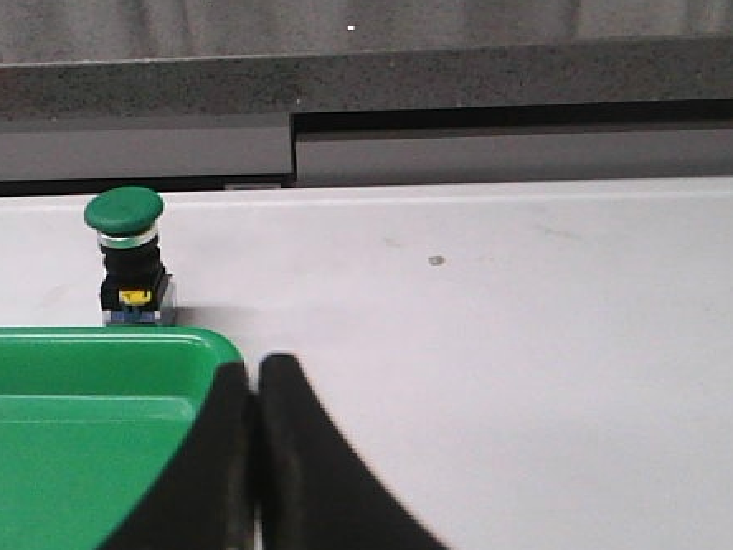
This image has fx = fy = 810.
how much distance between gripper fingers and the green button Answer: That's about 275 millimeters.
